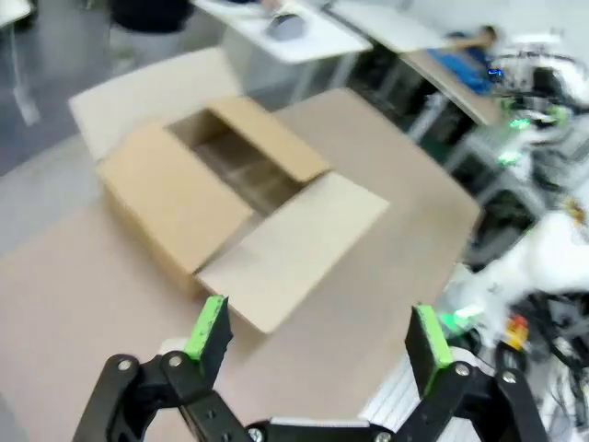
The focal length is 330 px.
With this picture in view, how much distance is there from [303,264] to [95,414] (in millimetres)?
420

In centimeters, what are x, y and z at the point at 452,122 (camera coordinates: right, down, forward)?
(133.5, -87.4, 253.7)

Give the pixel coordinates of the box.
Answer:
(231, 193)

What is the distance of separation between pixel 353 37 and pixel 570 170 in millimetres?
1745

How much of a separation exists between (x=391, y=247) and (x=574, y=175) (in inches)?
58.43

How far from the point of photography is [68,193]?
1391 millimetres

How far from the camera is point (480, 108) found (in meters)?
1.509

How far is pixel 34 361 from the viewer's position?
1.218ft

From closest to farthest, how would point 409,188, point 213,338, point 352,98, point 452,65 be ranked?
point 213,338 < point 409,188 < point 352,98 < point 452,65

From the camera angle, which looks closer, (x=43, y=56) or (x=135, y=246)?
(x=135, y=246)

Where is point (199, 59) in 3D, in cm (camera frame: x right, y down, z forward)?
(-18.7, -32.4, 57.9)

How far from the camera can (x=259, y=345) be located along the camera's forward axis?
514 millimetres

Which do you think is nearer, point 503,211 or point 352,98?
point 352,98

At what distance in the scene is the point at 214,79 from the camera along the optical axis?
0.607m

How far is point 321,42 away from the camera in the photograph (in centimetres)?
122.4

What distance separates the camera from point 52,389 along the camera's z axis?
362mm

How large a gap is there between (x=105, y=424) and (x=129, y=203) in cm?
44.3

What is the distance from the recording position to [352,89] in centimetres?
266.7
